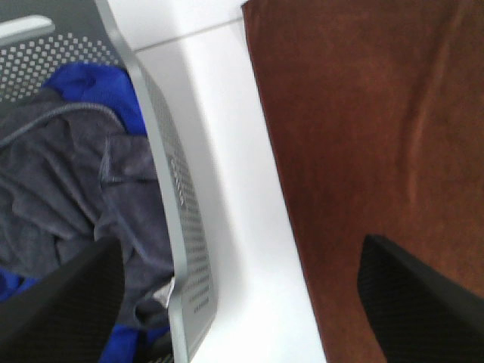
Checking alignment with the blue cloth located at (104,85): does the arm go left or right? Left.
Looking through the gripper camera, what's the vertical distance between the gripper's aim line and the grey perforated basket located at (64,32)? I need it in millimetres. Up 63 mm.
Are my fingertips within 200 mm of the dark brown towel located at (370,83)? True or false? False.
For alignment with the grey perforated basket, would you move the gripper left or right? Left.
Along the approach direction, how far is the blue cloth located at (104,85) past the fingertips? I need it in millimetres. About 339 mm.
